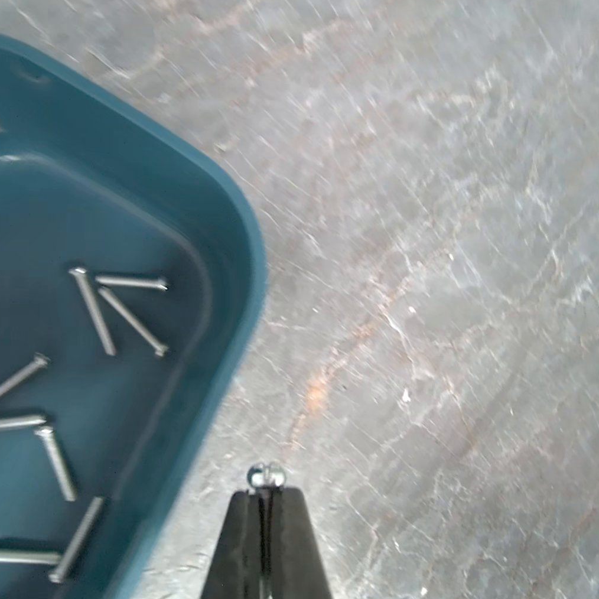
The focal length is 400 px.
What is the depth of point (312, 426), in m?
0.212
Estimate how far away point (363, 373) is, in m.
0.224
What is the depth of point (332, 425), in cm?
21.4
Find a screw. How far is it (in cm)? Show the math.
Location: (76, 272)
Endpoints: (76, 266), (115, 354)
Size in pixels = √((115 - 76)² + (354 - 266)²) = 96 px
Physical size ≈ 4.4 cm
Depth = focal length · physical size / size in pixels = 400 · 4.4 / 96 = 18.3 cm
